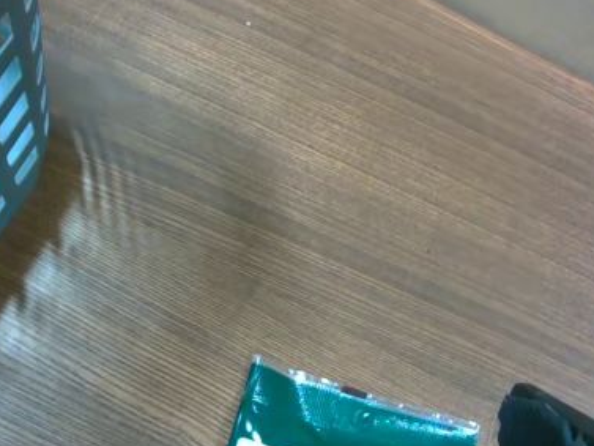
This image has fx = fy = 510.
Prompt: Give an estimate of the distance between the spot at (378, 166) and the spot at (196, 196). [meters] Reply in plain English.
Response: Best guess: 0.129 m.

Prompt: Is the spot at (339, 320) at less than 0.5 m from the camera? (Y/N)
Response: Y

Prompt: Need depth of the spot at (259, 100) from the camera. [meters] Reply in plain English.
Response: Around 0.358 m.

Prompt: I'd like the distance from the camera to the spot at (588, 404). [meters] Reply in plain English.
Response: 0.336 m, roughly.

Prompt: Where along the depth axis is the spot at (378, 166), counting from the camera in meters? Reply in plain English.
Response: 0.362 m or so.

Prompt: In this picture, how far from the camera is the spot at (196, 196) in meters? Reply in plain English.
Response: Approximately 0.320 m.

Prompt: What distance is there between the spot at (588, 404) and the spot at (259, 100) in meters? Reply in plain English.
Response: I'd say 0.289 m.

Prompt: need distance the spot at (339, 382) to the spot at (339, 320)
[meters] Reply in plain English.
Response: The distance is about 0.036 m.

